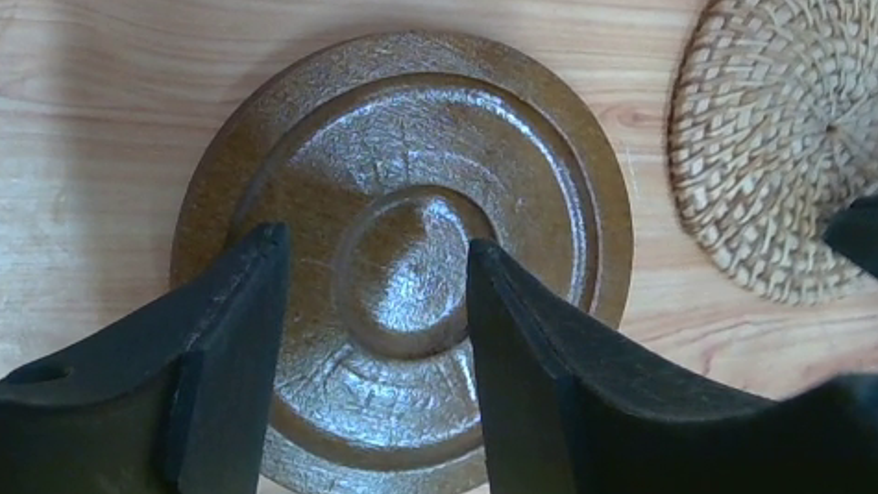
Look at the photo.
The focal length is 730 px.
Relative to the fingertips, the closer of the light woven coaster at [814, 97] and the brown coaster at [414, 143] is the brown coaster.
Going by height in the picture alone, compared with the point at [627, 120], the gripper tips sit lower.
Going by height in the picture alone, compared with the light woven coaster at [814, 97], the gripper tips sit lower.
